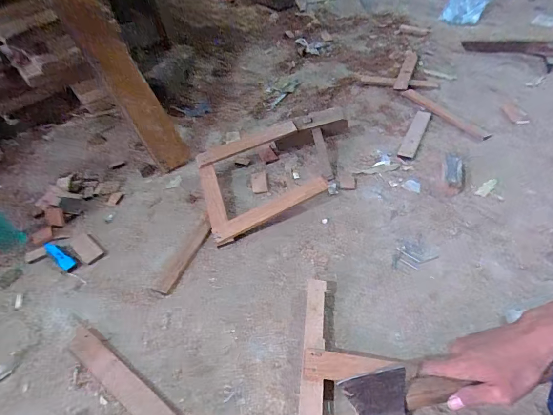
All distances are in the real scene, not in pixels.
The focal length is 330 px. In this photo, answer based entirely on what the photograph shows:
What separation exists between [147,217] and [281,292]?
0.339 m

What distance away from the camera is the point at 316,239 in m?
0.657

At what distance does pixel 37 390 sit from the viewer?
49.5 cm

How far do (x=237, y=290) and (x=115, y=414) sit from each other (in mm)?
241

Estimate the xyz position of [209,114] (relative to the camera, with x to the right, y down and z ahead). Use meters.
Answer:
(-0.196, -0.271, 0.973)

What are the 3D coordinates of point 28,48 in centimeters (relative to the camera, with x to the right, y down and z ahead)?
(-63.1, -40.4, 85.8)

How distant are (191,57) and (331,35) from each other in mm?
540

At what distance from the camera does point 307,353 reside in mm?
474

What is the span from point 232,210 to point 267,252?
0.140 meters

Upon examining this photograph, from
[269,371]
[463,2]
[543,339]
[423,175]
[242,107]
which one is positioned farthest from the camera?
[463,2]

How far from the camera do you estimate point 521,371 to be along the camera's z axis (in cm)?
36.2

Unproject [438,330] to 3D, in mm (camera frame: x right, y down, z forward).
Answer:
(250, 190, 511)

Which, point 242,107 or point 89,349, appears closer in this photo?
point 89,349

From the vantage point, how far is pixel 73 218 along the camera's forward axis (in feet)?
2.331

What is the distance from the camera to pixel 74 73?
95.1 centimetres

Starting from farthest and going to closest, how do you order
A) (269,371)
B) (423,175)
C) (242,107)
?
(242,107) → (423,175) → (269,371)

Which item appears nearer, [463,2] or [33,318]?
[33,318]

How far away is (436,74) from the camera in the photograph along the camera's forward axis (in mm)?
1054

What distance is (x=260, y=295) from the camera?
1.897ft

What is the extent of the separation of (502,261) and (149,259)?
654mm

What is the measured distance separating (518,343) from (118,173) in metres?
0.837

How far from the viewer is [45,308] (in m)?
0.586

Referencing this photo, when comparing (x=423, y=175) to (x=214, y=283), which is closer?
(x=214, y=283)
